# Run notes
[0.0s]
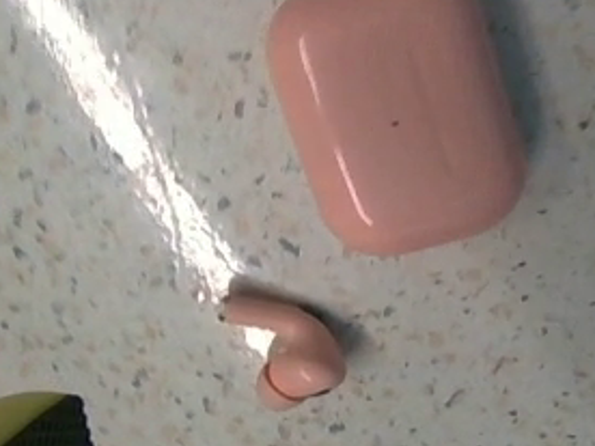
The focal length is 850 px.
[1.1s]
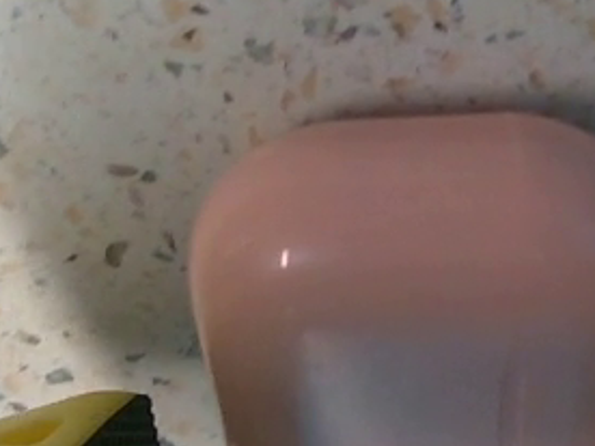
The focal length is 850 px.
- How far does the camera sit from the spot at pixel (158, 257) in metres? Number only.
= 0.099
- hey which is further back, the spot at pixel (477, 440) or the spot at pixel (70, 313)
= spot at pixel (70, 313)
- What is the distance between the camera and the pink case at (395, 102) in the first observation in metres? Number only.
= 0.161
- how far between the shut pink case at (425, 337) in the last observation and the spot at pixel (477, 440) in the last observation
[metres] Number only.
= 0.015
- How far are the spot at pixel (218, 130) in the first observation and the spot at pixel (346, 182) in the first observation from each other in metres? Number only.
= 0.038
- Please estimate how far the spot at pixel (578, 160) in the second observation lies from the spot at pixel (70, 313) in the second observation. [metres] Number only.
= 0.063
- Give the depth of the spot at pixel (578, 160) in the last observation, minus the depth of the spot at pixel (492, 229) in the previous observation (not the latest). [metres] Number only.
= -0.118
